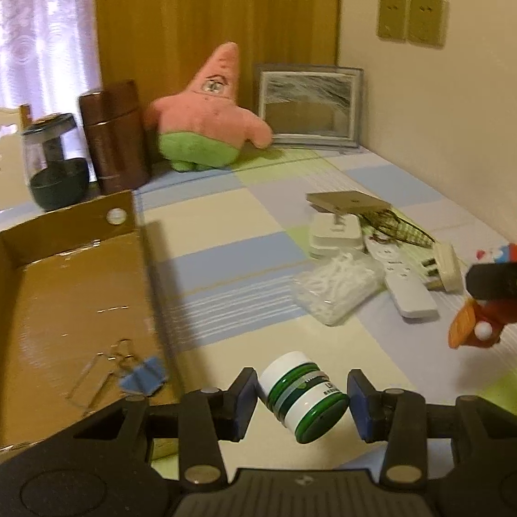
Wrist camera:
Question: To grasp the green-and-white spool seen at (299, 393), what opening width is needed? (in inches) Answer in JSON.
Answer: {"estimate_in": 1.5}

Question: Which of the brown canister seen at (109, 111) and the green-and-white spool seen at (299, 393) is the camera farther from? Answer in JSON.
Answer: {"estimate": "brown canister"}

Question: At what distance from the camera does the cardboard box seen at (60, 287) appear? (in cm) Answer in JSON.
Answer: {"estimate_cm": 34.1}

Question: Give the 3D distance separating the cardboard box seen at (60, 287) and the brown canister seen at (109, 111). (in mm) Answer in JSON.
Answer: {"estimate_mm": 305}

